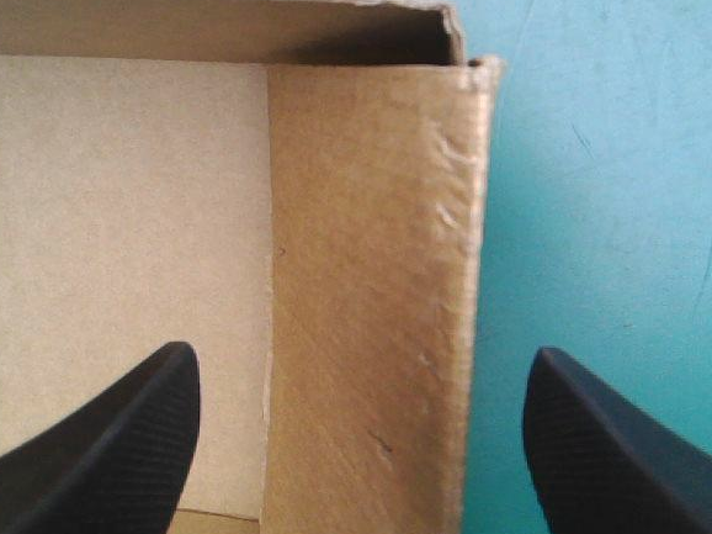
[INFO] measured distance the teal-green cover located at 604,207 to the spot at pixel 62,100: 18.7 cm
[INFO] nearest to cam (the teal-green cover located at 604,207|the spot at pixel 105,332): The teal-green cover located at 604,207
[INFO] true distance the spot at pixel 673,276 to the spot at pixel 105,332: 20.1 cm
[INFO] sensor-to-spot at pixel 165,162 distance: 21.2 cm
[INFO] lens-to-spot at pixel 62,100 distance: 21.2 cm
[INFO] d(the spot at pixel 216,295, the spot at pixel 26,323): 7.8 cm
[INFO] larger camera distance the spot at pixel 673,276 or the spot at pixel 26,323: The spot at pixel 26,323
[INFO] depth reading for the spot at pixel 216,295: 22.3 cm
